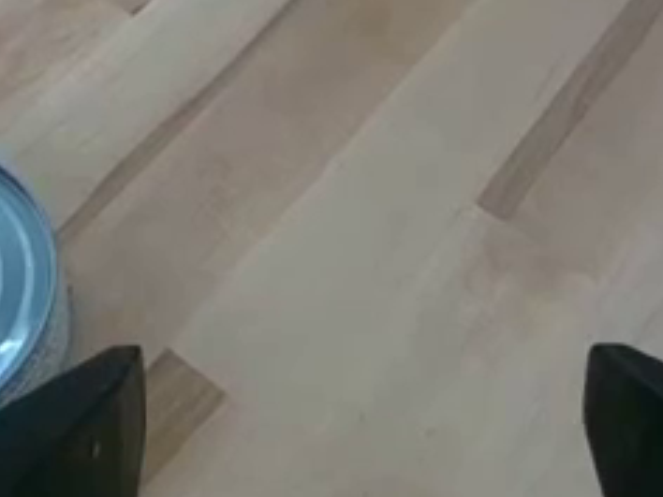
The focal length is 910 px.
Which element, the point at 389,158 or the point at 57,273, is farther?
the point at 389,158

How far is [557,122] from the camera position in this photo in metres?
0.304

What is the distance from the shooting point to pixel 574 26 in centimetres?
32.4

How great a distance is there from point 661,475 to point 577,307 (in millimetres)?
188

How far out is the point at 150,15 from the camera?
0.309 meters

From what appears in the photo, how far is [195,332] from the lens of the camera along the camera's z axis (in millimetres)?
259

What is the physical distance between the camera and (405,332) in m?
0.265

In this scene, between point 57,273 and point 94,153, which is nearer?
point 57,273

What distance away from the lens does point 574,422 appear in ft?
0.843

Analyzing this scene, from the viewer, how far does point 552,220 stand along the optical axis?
286 millimetres

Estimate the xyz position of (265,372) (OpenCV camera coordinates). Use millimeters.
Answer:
(-19, 34, 255)

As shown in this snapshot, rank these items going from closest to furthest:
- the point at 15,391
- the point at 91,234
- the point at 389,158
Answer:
the point at 15,391
the point at 91,234
the point at 389,158

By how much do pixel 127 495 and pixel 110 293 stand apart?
17.1 centimetres

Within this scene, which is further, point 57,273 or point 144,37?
point 144,37

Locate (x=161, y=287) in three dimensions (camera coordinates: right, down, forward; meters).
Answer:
(-0.050, 0.011, 0.264)

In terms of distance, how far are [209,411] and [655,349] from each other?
13.0cm

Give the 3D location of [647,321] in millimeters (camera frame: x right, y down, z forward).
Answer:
(93, 21, 274)

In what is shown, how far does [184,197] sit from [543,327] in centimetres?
11.4

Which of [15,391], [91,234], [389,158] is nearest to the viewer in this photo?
[15,391]

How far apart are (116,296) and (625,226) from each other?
157 mm

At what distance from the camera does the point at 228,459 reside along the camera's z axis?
243 millimetres

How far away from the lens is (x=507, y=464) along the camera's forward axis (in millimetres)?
250
